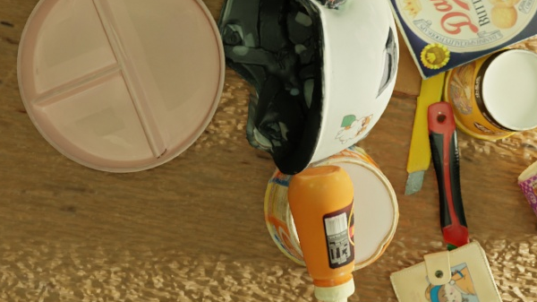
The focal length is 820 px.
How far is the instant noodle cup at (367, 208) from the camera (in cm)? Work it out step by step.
Opposite edges: (263, 207), (398, 208)
True span across the view ≈ 15.1 cm
Span in the image = sqrt((398 - 263)^2 + (208 - 207)^2) = 135 px
Distance = focal length * true span / span in the image = 820 * 15.1 / 135 = 91.7 cm
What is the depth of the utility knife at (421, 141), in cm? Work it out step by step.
Opposite edges: (434, 76), (411, 194)
True span across the view ≈ 14.6 cm
Span in the image = sqrt((434 - 411)^2 + (194 - 76)^2) = 120 px
Distance = focal length * true span / span in the image = 820 * 14.6 / 120 = 99.8 cm
